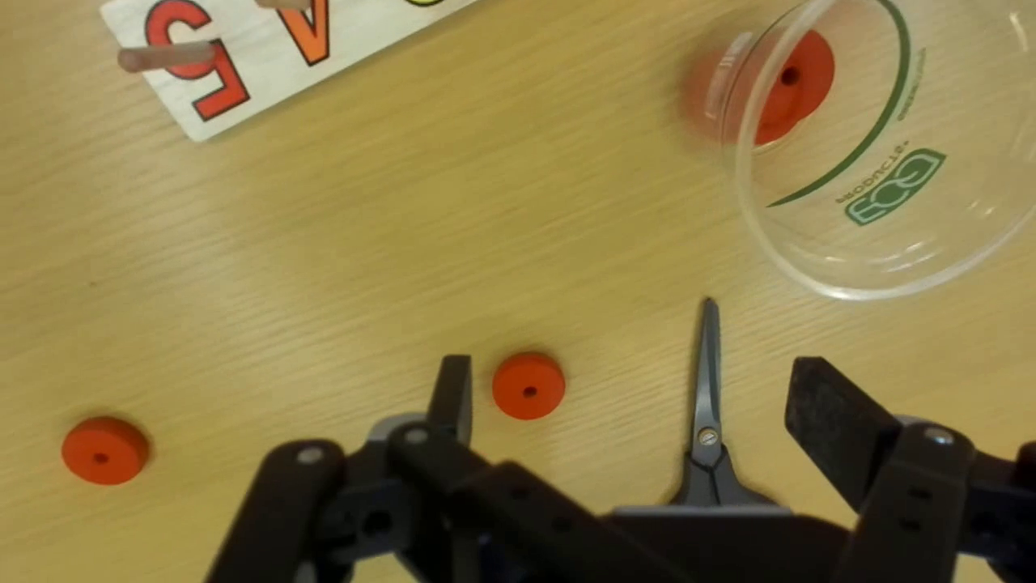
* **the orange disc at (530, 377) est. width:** 4 centimeters.
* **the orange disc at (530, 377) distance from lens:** 30 centimeters.
